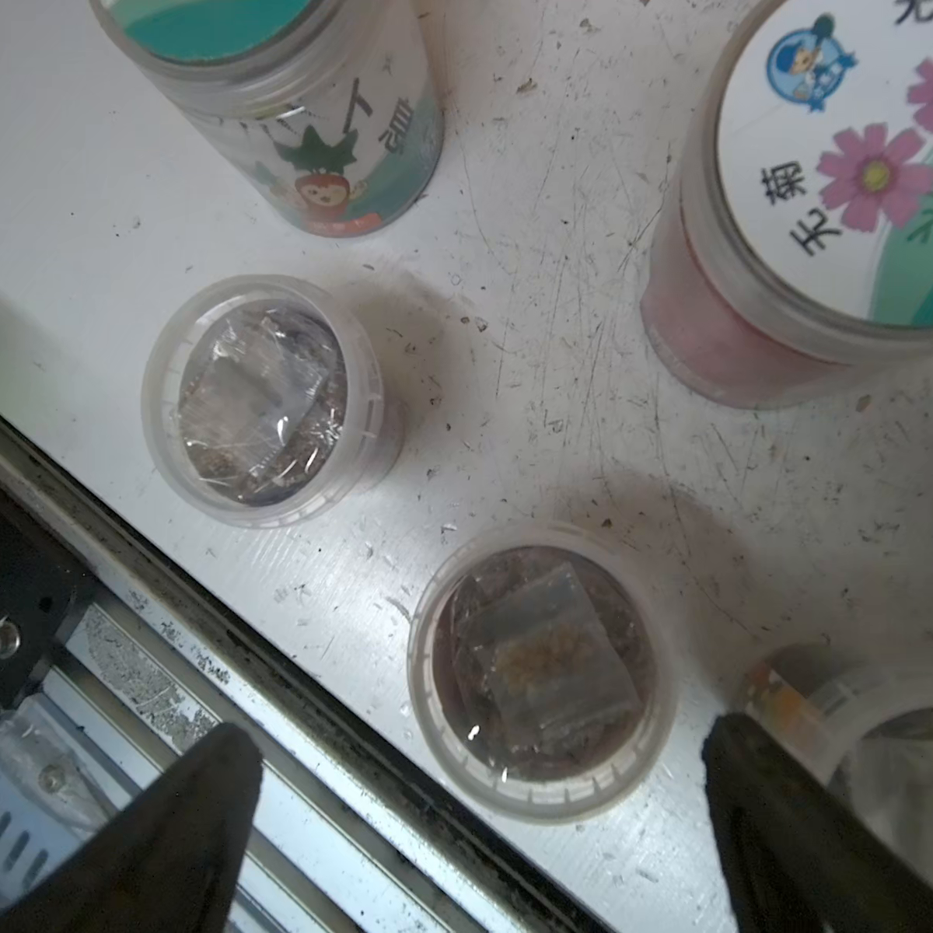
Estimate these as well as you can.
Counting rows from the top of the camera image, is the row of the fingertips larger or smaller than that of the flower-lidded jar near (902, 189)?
The row number is larger for the fingertips.
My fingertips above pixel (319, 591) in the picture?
No.
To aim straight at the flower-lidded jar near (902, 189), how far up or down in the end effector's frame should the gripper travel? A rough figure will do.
Roughly 0.09 metres up.
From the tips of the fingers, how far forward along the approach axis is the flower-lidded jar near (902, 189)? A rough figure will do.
About 0.06 metres, forward only.
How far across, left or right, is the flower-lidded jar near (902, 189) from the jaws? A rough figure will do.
It's 0.09 metres right.
